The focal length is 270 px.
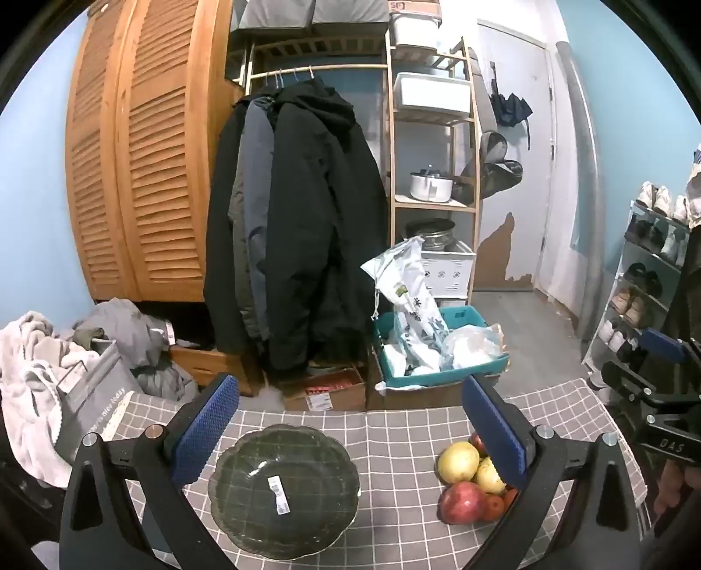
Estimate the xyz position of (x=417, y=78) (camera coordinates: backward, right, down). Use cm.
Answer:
(-57.2, 19.9, -63.0)

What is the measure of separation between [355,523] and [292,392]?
0.628 metres

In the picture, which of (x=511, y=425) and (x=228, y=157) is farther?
(x=228, y=157)

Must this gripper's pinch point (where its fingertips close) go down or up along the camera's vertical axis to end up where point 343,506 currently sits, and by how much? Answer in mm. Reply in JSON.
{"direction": "down", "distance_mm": 283}

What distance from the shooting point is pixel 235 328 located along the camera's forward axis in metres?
0.693

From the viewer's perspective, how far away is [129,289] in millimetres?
745

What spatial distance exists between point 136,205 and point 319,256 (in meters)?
0.630

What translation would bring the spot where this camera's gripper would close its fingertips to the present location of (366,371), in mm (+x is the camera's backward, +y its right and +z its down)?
(-782, 61, 227)

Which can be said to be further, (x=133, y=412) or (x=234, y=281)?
(x=234, y=281)

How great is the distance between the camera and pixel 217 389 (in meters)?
0.091

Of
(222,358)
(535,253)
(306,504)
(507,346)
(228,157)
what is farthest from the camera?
(535,253)

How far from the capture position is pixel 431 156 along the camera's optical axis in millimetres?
972

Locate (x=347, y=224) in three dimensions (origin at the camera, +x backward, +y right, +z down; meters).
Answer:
(-0.645, -0.004, -0.176)

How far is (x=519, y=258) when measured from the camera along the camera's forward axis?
5.429 ft

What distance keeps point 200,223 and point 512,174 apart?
38.92 inches

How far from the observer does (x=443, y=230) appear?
908 mm

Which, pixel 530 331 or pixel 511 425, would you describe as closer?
pixel 511 425

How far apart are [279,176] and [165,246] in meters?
0.441

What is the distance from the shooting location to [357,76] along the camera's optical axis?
0.820 meters

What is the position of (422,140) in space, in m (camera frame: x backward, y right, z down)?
(-0.941, 0.301, -0.639)

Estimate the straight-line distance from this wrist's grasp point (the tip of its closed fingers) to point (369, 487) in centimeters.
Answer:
34.1

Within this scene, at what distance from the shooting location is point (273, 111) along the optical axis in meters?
0.551

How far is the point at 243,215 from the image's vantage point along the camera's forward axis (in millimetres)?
578

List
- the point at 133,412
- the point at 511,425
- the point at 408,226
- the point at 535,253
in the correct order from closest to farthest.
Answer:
1. the point at 511,425
2. the point at 133,412
3. the point at 408,226
4. the point at 535,253

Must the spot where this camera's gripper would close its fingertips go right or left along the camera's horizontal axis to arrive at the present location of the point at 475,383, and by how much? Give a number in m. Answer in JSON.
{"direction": "right", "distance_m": 0.051}

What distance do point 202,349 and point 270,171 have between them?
693 millimetres

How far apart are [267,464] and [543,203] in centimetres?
207.5
